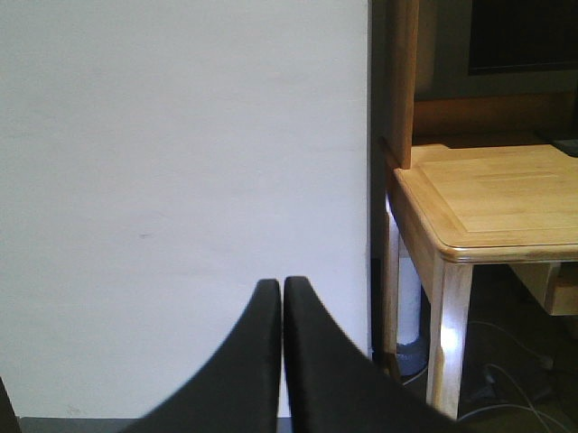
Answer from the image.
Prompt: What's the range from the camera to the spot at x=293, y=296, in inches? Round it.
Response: 4 inches from the camera.

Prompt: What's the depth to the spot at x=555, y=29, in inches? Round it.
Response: That's 31 inches.

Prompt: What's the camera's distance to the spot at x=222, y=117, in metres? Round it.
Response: About 0.80 metres from the camera.

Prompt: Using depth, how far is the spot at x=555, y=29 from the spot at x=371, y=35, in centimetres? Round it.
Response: They're about 32 centimetres apart.

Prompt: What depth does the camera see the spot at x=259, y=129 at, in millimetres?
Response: 809 millimetres from the camera.

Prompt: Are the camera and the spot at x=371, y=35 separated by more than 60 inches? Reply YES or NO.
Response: NO

